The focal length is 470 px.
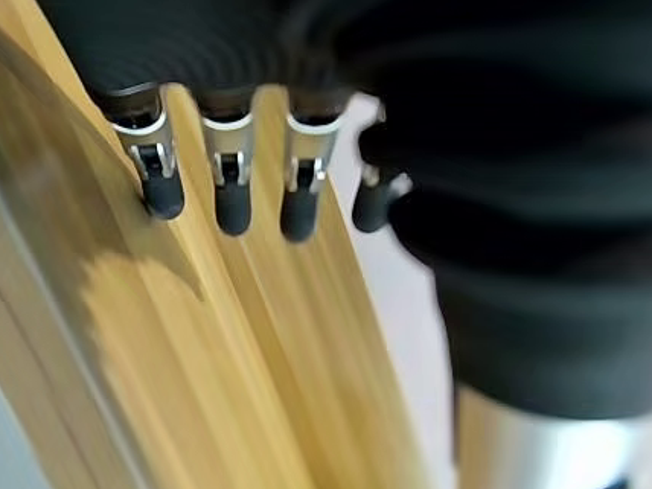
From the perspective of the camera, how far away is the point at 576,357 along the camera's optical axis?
64mm

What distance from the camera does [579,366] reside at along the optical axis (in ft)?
0.213

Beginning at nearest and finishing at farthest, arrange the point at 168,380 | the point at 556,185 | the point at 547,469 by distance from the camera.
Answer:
the point at 556,185 → the point at 547,469 → the point at 168,380

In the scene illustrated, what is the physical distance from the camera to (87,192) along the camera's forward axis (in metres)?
0.118

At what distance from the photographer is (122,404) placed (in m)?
0.099

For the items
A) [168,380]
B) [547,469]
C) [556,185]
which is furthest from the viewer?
[168,380]

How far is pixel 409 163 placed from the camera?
2.63 inches

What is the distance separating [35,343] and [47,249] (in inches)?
0.75

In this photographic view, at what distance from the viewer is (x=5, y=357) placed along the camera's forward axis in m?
0.089

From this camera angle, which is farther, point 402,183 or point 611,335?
point 402,183

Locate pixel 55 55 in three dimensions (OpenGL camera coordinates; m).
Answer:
(-0.070, 0.049, -0.127)

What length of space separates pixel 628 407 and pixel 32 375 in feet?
0.343

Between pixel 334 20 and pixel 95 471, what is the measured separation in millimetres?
96

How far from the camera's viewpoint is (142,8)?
0.215 ft

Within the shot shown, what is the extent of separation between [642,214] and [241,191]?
0.339 feet

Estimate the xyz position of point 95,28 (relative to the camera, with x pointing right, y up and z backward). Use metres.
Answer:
(-0.031, 0.029, -0.067)

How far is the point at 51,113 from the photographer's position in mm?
116

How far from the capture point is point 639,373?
6.2cm

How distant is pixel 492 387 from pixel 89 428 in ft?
0.262

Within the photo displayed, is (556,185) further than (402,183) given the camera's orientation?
No

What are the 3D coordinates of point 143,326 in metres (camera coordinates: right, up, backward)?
(-0.049, -0.022, -0.123)

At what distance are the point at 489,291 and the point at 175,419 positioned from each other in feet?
0.312

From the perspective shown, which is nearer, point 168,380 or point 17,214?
point 17,214
